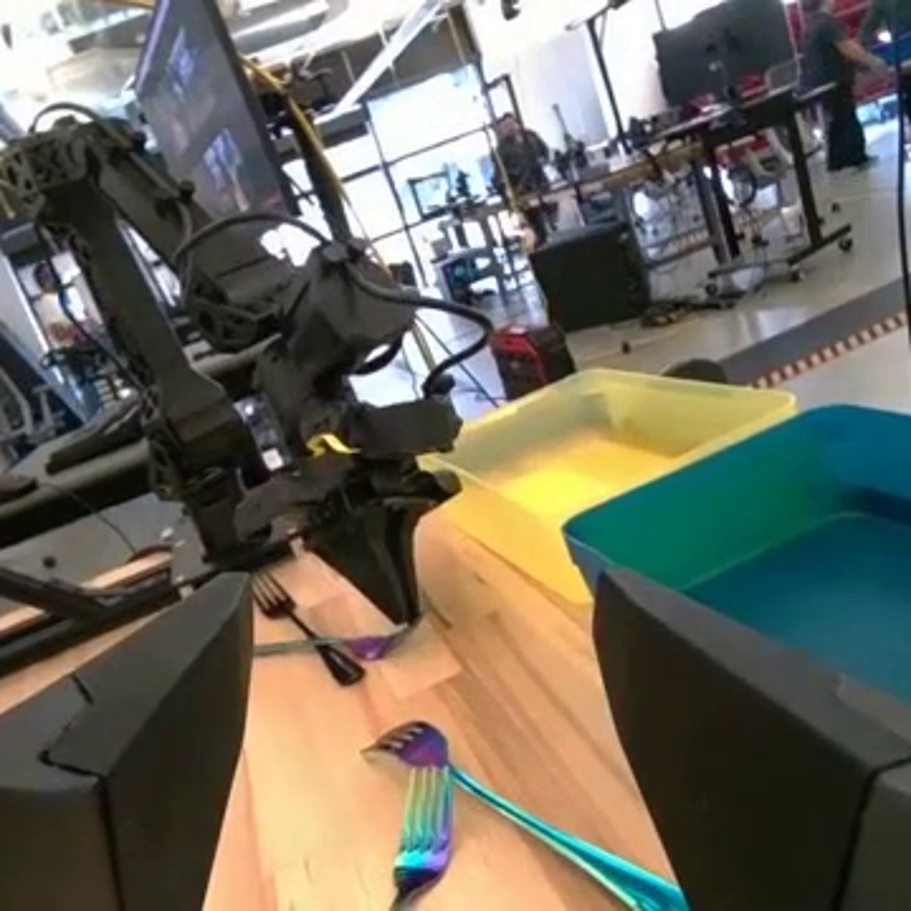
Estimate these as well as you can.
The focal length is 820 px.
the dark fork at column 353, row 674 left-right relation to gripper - Left
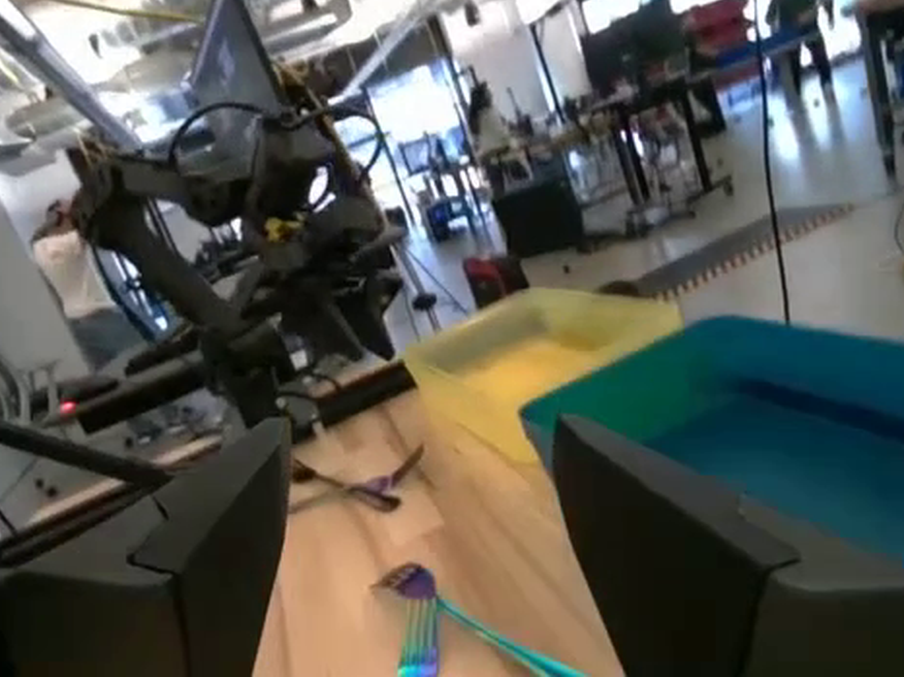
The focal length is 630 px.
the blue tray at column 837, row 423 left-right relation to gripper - Right
